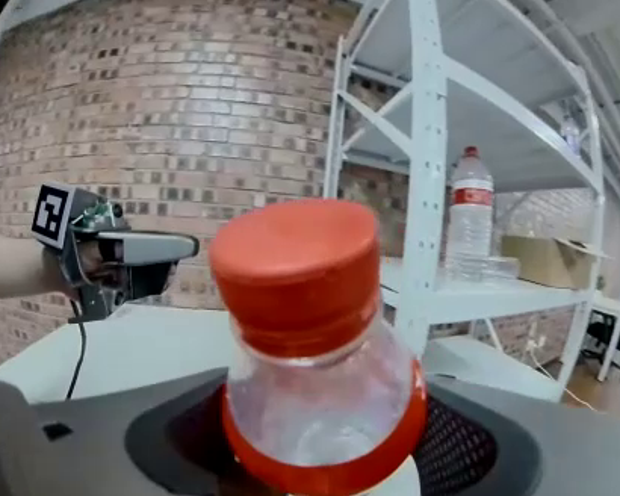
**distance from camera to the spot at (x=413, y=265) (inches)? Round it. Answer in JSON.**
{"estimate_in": 13}

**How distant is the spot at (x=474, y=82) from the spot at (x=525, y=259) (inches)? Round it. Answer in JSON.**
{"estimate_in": 22}

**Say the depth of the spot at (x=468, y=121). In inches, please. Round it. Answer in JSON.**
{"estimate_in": 18}

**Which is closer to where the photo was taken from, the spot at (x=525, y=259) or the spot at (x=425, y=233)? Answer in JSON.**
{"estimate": "spot at (x=425, y=233)"}

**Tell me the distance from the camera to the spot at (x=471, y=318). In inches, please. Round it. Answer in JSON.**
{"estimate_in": 14}

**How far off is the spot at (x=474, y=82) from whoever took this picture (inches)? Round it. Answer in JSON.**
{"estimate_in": 12}

